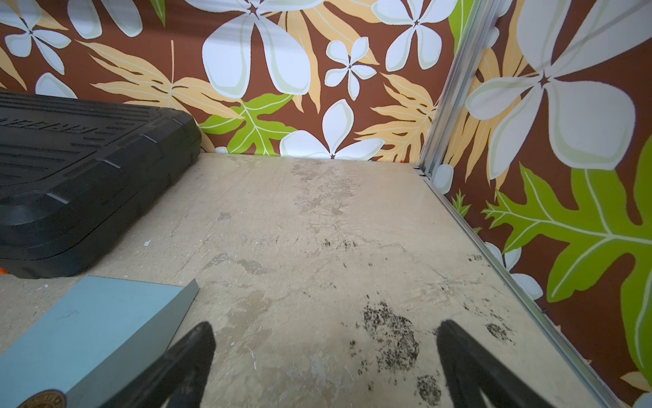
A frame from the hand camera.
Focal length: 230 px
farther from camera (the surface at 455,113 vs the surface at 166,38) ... the surface at 455,113
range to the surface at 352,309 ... 22 cm
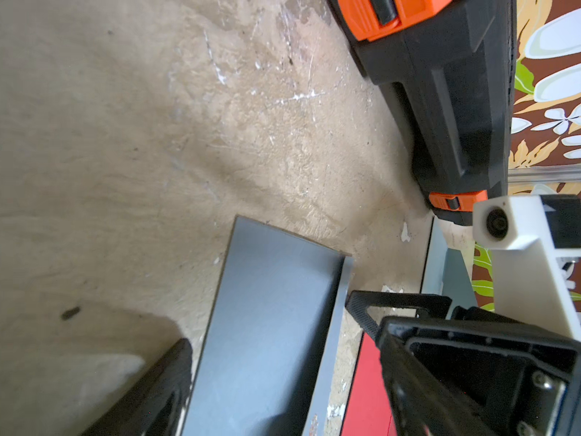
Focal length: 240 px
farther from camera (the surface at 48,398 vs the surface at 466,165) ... the surface at 466,165
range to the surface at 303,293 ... 15 cm
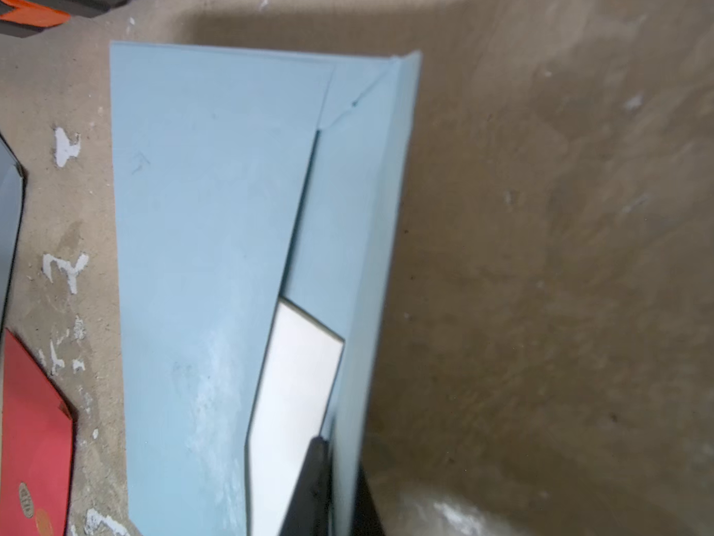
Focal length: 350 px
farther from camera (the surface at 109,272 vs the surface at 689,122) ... the surface at 109,272
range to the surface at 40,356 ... 22 cm
